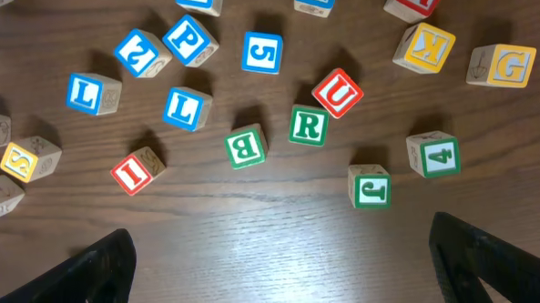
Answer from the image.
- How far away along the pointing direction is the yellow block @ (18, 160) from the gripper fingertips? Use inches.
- Roughly 6.4 in.
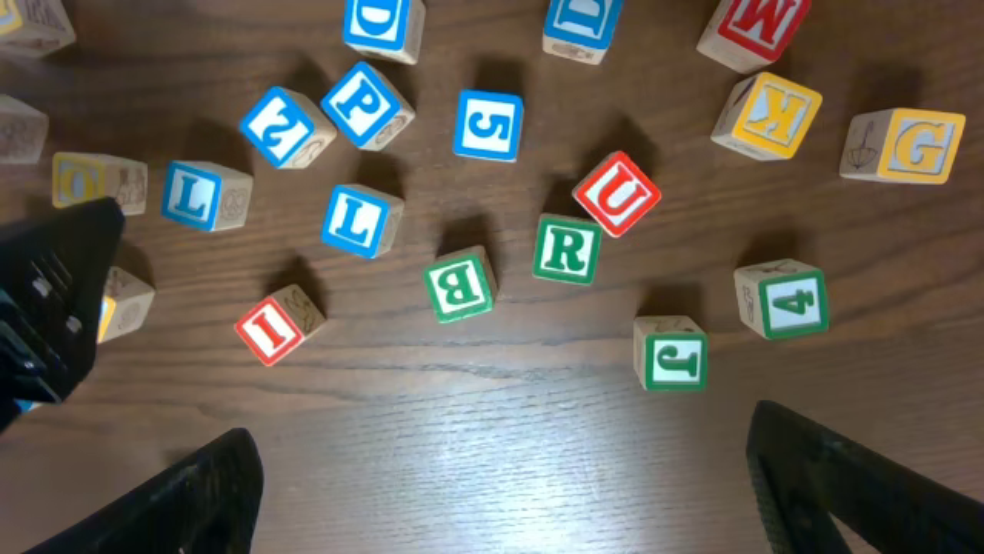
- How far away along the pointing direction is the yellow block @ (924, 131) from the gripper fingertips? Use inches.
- Roughly 6.0 in.
